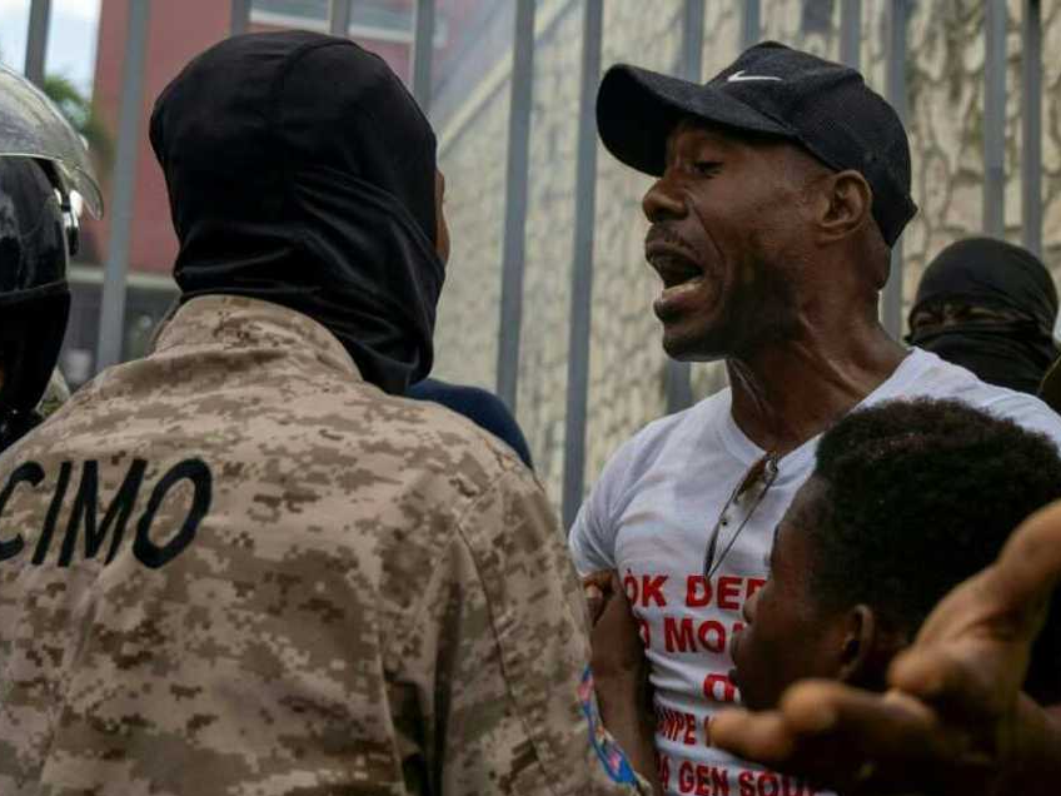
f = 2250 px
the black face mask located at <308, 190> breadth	0.2 meters
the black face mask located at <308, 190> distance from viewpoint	1.6 meters
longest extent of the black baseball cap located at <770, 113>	0.3 meters
